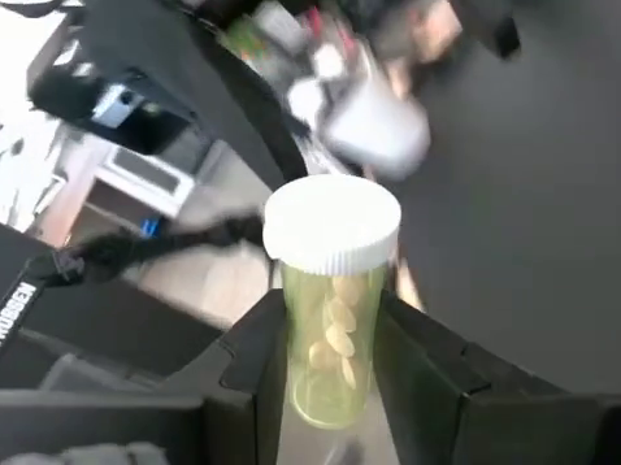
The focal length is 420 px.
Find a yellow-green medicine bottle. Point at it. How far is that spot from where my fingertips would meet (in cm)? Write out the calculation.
Where the fingertips would meet: pixel (325, 305), depth ~ 10.9 cm
Yellow-green medicine bottle: pixel (333, 213), depth ~ 8.5 cm
Ahead = object depth - fingertip depth = 8.5 - 10.9 = -2.4 cm
Right of the fingertips ~ -0.1 cm
Down from the fingertips ~ -2.3 cm
Total distance = sqrt(ahead**2 + right**2 + down**2) = sqrt((-2.4)**2 + (-0.1)**2 + (-2.3)**2) = 3.3 cm
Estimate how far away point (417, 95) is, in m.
0.70
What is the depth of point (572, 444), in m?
0.04
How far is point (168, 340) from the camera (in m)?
2.16
